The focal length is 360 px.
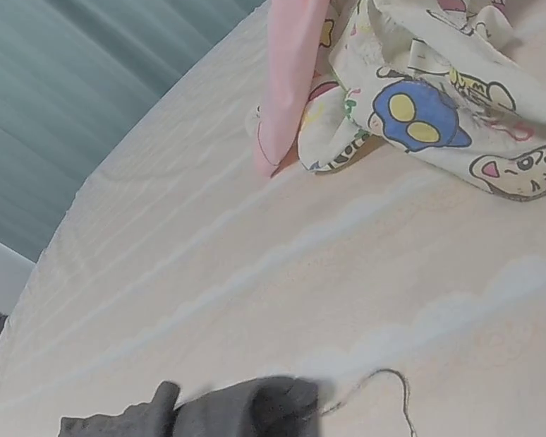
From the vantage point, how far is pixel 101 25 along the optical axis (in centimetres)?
136.2

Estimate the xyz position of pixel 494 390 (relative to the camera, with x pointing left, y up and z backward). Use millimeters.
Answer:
(-72, -51, -99)

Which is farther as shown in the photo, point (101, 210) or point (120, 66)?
point (120, 66)

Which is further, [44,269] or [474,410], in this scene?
[44,269]

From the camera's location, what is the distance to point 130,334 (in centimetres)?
29.6

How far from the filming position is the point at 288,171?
274 mm

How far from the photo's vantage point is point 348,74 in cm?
20.7

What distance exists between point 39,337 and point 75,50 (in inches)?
53.41

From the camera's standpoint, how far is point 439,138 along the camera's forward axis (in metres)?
0.161

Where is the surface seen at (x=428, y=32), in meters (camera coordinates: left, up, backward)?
(-0.068, 0.083, -0.151)

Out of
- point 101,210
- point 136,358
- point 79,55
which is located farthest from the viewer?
point 79,55

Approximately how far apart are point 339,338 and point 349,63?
0.150 m

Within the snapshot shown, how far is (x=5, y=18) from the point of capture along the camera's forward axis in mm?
1285

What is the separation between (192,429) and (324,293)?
3.66 inches

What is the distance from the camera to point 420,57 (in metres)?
0.179

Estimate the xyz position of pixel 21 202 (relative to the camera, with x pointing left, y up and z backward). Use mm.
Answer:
(1531, 153, -1973)

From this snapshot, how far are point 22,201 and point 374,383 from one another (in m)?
2.420

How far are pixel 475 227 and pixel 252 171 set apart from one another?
20.7 cm

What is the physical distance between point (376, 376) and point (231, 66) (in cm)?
68.0

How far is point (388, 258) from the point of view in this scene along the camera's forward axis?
16.4 centimetres

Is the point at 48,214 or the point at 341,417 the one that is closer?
the point at 341,417

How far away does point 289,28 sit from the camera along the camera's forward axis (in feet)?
0.711

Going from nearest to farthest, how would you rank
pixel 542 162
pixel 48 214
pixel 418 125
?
pixel 542 162
pixel 418 125
pixel 48 214
